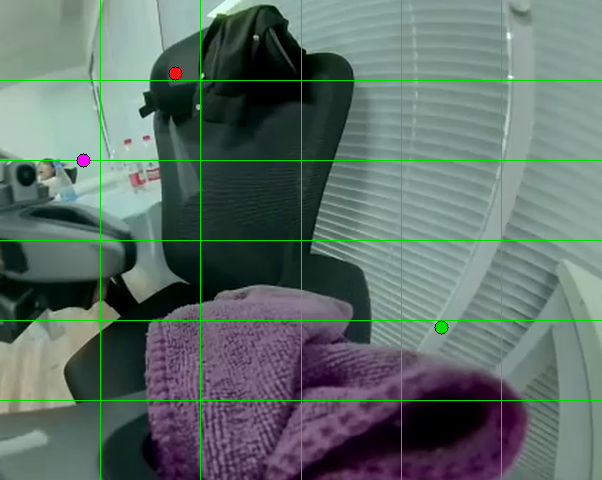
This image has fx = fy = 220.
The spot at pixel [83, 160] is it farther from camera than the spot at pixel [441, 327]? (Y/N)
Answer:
Y
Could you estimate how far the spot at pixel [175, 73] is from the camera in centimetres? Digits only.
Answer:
38.6
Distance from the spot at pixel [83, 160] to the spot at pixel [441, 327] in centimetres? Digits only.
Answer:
439.8
